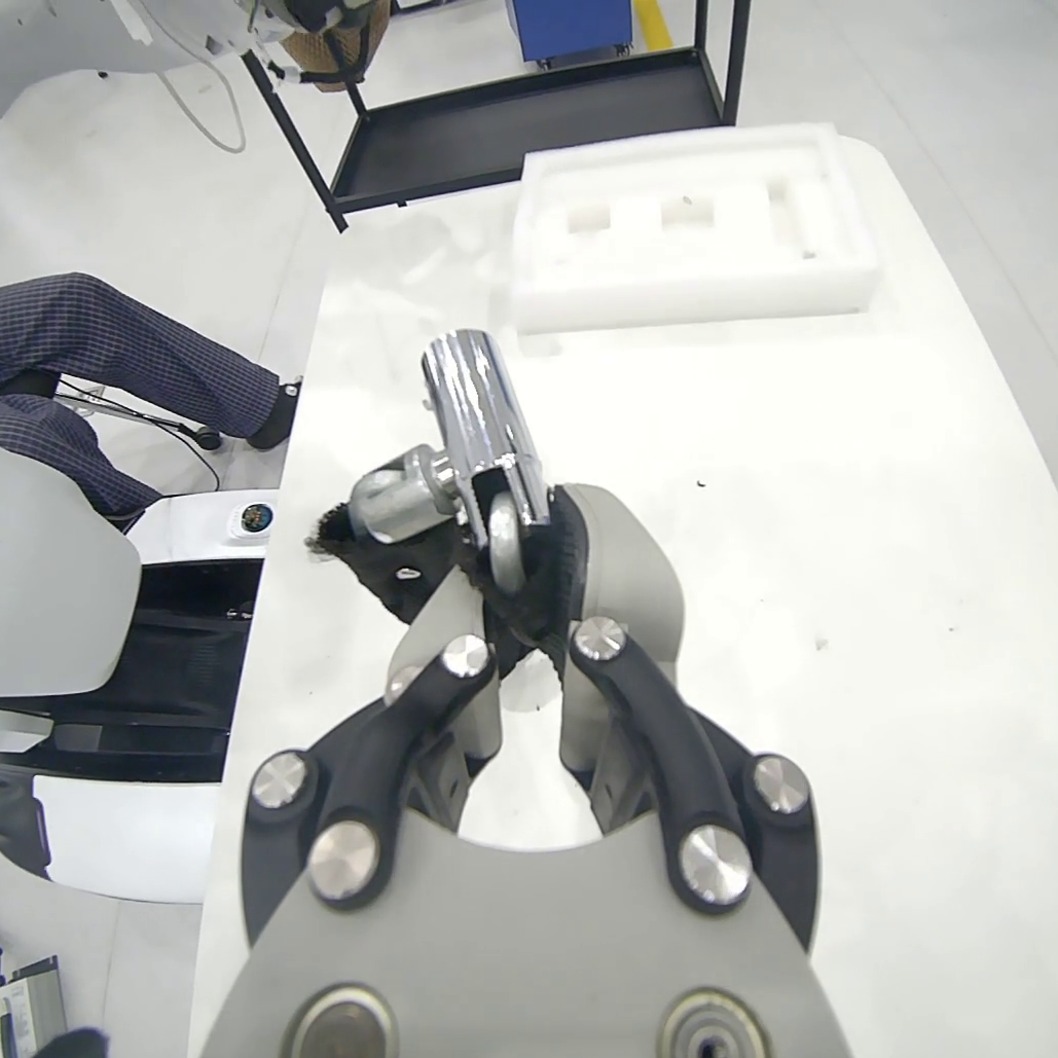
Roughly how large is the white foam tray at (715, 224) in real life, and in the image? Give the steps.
True size ≈ 30.0 cm
Edges: (513, 237), (862, 215)
Size in the image = √((862 - 513)² + (237 - 215)²) = 350 px
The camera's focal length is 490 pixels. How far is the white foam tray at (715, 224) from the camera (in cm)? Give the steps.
Distance = focal length · true size / size in the image = 490 · 30.0 / 350 = 42.0 cm
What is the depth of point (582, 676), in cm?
8.5
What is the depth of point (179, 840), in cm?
59.1
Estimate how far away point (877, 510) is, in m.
0.332
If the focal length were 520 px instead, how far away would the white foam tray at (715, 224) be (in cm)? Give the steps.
Distance = focal length · true size / size in the image = 520 · 30.0 / 350 = 44.6 cm
